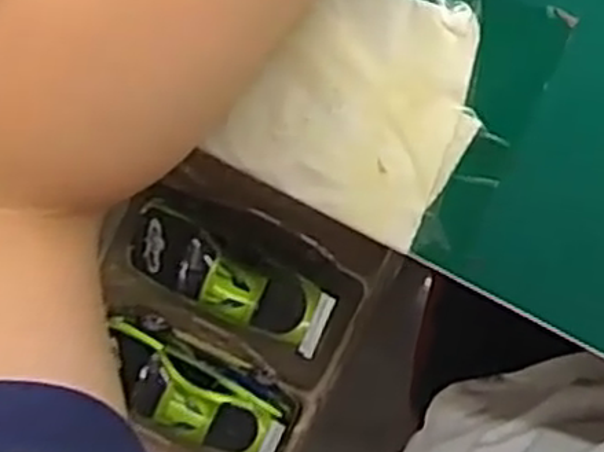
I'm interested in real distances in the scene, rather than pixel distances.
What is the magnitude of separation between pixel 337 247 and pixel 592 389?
171 mm

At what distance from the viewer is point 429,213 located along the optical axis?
288 millimetres

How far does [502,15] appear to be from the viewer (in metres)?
0.27

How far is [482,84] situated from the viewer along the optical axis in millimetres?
273

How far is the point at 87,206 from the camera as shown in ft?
0.91

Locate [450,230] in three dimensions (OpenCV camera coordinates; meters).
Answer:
(0.047, 0.002, 0.288)

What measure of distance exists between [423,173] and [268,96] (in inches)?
2.12

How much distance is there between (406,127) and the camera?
28.1 cm

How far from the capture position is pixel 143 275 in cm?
60.0

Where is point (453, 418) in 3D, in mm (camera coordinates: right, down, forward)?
(81, 101, 488)

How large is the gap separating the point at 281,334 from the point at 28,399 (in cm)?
31.6

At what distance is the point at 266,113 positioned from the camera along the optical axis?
29.5 centimetres

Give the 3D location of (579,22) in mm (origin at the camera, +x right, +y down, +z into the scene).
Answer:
(81, -60, 256)

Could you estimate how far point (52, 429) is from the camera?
0.824 ft

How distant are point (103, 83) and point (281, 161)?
0.06 meters

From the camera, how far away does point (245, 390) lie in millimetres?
591
